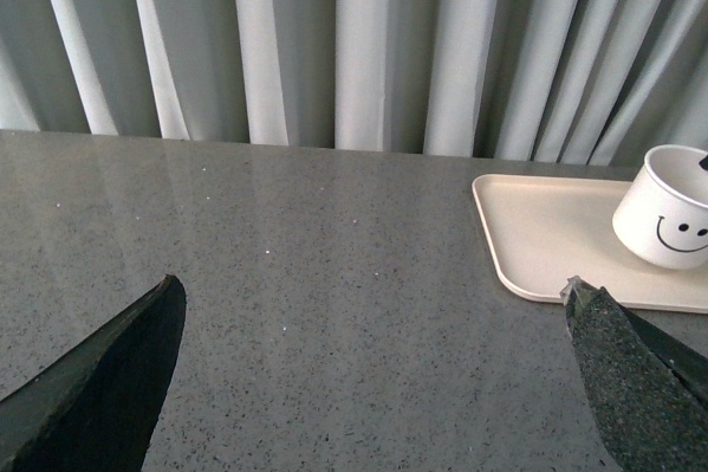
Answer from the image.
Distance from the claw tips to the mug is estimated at 417 millimetres.
